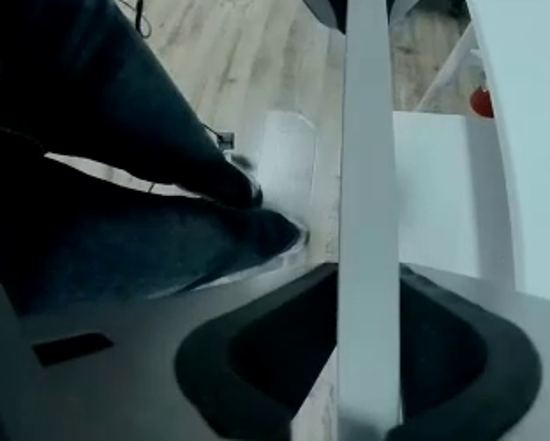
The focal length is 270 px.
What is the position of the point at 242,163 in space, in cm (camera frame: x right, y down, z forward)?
(-11.9, -19.7, 96.4)

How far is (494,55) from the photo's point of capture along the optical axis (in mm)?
152

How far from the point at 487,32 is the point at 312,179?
764 millimetres

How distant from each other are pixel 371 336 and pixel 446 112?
108.5cm

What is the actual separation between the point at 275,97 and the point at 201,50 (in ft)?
1.42

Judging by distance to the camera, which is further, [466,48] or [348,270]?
[466,48]

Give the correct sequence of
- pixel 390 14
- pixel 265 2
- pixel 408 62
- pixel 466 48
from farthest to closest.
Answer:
1. pixel 265 2
2. pixel 408 62
3. pixel 466 48
4. pixel 390 14

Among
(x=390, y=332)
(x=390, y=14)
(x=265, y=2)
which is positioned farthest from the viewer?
(x=265, y=2)

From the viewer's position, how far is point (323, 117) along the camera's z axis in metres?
0.93

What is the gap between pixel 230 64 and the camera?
3.334 feet

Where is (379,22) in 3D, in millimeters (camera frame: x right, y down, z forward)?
(40, -81, 85)

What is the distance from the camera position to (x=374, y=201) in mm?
81

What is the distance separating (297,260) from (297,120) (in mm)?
489

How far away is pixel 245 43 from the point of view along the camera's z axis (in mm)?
1016

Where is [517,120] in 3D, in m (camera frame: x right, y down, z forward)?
(0.190, -0.069, 0.146)

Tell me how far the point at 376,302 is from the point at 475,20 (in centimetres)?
28.1

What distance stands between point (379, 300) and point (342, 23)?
0.14 meters

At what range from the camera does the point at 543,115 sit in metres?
0.14

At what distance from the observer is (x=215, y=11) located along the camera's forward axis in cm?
106.6

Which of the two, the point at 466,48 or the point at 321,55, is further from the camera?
the point at 321,55

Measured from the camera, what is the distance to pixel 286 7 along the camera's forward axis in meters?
1.00

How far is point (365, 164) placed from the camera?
84 millimetres

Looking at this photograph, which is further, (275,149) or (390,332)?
(275,149)
